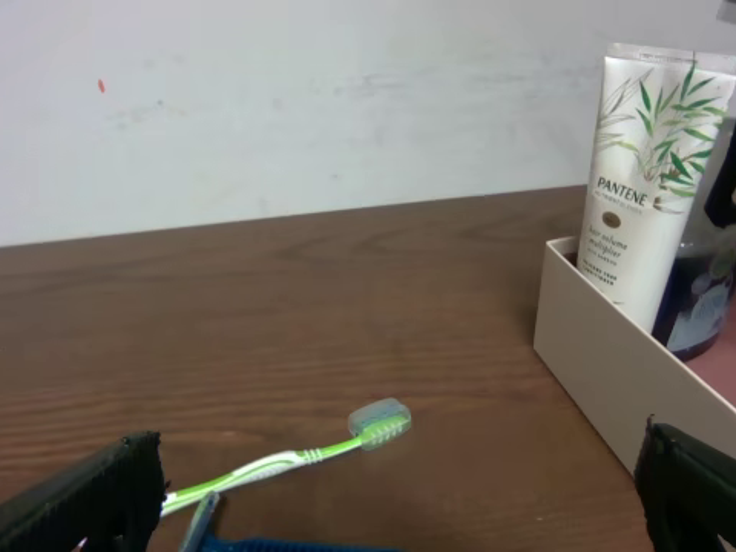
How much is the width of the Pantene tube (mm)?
approx. 54 mm

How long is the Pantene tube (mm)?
approx. 130 mm

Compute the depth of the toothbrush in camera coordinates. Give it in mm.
approx. 318 mm

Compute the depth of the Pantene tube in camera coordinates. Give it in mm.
approx. 239 mm

